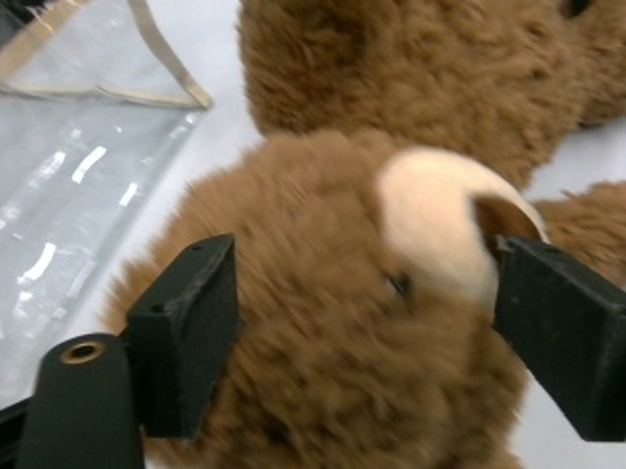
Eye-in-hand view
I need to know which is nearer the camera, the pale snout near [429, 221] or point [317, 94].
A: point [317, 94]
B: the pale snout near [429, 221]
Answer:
B
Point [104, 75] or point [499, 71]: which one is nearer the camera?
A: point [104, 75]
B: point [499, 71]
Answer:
B
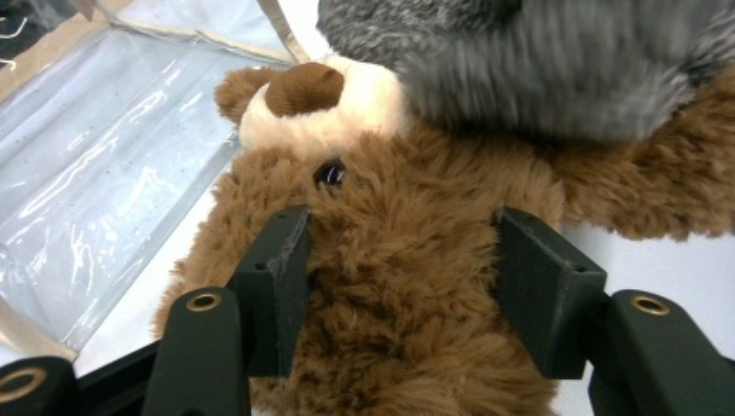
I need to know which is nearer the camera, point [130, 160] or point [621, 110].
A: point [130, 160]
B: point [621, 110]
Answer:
B
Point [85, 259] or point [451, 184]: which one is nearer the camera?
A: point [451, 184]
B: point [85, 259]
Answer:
A
